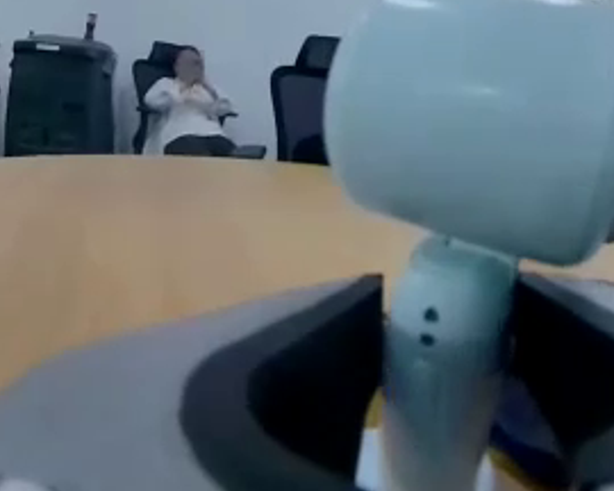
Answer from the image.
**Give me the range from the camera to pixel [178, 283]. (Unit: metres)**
Around 0.296 m

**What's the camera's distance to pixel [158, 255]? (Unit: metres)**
Around 0.336 m

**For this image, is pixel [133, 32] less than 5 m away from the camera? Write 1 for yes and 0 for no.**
1

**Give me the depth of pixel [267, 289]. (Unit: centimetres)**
Around 29.4 cm

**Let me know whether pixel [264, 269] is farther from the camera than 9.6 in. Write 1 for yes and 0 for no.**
1

